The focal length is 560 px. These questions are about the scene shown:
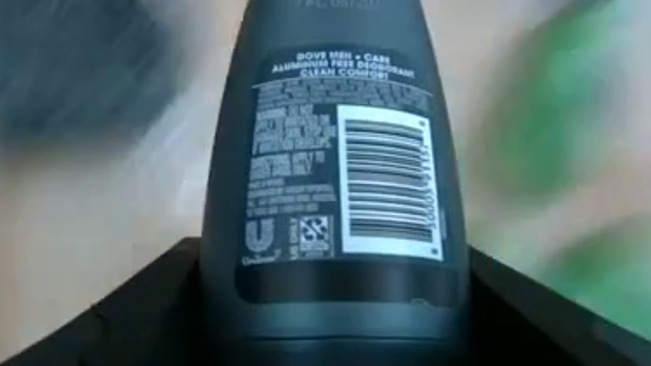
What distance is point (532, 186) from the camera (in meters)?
0.255

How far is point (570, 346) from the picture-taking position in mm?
70

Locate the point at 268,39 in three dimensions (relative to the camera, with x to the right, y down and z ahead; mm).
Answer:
(-9, -23, 90)

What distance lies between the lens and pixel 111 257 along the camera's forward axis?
0.539 feet

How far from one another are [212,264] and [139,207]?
0.097 m

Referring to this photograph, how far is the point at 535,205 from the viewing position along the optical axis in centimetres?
25.4

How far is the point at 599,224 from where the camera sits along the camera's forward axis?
10.67 inches

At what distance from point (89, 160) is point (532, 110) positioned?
19.0 cm

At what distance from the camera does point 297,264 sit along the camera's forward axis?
0.252 ft

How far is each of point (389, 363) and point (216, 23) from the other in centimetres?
15.5

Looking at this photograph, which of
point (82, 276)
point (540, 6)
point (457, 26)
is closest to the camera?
point (82, 276)

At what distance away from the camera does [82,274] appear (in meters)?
0.159

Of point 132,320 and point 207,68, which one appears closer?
point 132,320

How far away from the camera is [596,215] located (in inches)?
10.67

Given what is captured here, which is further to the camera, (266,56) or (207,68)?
(207,68)

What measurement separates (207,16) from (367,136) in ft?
0.438

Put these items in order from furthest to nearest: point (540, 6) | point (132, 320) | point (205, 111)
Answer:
point (540, 6)
point (205, 111)
point (132, 320)

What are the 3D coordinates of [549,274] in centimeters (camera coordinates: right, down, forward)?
(9.3, 3.9, 24.8)

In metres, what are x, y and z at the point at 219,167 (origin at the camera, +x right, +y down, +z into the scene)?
(-0.017, -0.002, 0.087)

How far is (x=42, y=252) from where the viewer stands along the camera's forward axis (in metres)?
0.155

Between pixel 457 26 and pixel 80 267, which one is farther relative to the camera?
pixel 457 26

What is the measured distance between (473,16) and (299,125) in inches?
8.02

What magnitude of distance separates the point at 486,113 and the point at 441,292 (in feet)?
0.602
